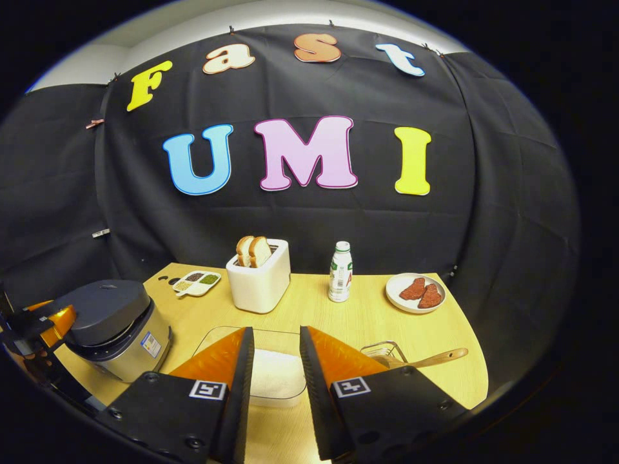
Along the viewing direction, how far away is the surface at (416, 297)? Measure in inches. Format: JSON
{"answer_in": 22.1}

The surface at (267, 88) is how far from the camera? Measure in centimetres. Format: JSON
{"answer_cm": 61.8}

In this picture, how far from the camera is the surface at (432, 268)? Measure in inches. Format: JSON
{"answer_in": 34.5}

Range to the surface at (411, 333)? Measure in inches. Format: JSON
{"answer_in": 17.0}

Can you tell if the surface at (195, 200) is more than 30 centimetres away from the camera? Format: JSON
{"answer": true}

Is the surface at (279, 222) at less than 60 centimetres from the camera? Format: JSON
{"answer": false}

